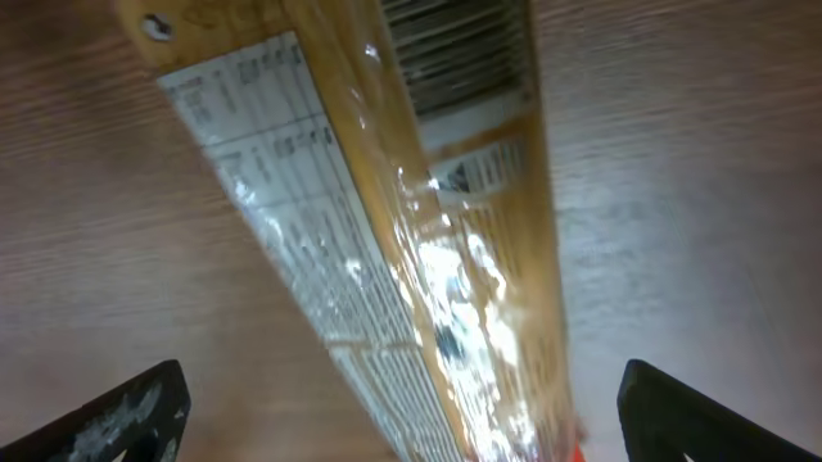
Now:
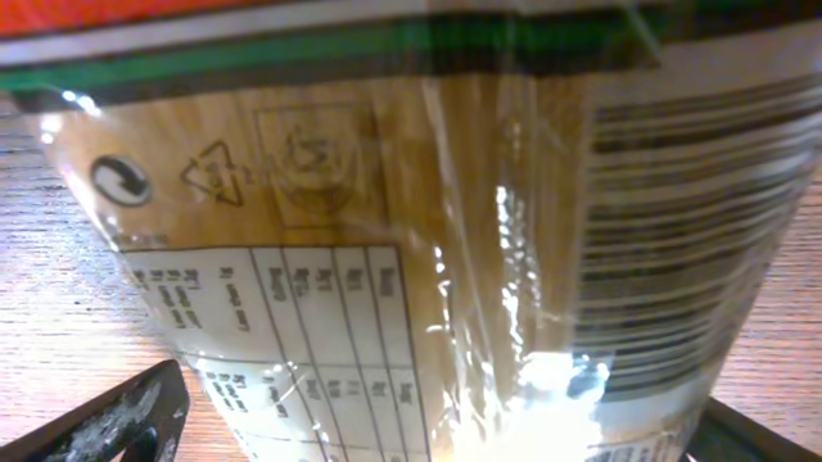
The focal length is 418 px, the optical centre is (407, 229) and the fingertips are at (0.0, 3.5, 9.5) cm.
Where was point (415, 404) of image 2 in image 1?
[335, 143]
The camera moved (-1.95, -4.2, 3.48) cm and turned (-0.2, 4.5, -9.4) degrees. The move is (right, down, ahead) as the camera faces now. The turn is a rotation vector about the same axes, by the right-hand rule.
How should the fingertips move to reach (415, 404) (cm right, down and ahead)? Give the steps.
Same point in image 1: (335, 143)
Lens distortion: small
Corrected for the turn = (335, 143) rotated by (0.2, -4.5, 9.4) degrees = (316, 127)
Shift in y = 127 - 404 = -277 px
Pixels from centre = 127 - 229 = -102 px
Depth = (focal length × move down - pixels from centre × move ahead) / shift = (418 × (-4.2) - (-102) × 3.48) / (-277) = (-1755.6 - (-354.96)) / (-277) = -1400.64 / (-277) = 5.1 cm
Right of the camera = (x - centre x) × depth / focal length = (415 - 407) × 5.1 / 418 = 0.1 cm
Down from the camera = (y - centre y) × depth / focal length = (404 - 229) × 5.1 / 418 = 2.1 cm
Offset = (right, down, depth) - fingertips = (0.1, 2.1, 5.1) - (0.0, 3.5, 9.5) = (0.1, -1.4, -4.4) cm
Between the fingers? no
